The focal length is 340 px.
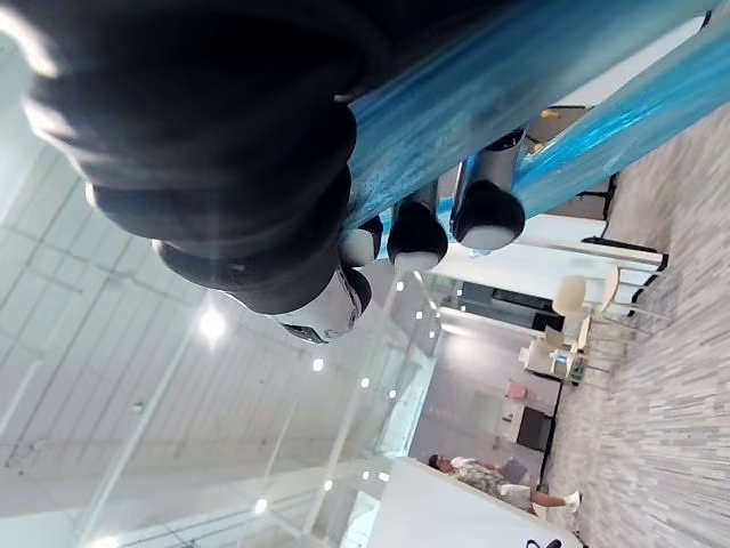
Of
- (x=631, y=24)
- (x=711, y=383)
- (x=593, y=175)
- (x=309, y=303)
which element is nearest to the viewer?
(x=631, y=24)

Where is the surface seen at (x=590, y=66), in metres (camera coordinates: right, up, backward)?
(0.048, 0.046, -0.071)

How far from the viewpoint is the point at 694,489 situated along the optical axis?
1.541m

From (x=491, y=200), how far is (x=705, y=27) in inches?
2.50

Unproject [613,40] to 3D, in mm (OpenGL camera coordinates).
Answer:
(50, 48, -66)

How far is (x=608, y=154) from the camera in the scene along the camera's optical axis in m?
0.139

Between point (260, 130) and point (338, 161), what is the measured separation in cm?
1.6

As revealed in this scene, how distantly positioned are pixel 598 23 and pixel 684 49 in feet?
0.144

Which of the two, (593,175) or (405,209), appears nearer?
(405,209)

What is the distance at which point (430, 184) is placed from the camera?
0.126 meters

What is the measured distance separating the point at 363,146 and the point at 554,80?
42 mm

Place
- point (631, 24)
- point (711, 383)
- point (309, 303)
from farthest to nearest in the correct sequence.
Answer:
point (711, 383), point (309, 303), point (631, 24)

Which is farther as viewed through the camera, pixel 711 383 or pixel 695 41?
pixel 711 383

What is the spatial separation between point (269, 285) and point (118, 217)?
0.034m

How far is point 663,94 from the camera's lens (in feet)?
0.311

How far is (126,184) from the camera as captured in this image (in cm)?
5.4

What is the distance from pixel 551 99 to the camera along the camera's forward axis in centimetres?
7.8

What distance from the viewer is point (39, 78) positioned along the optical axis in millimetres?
42

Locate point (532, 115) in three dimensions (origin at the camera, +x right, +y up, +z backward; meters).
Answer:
(0.041, 0.040, -0.081)

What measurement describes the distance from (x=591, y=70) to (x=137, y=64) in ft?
0.275

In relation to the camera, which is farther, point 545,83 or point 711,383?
point 711,383

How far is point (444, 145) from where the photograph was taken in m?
0.085

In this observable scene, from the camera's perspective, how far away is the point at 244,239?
6.8 cm
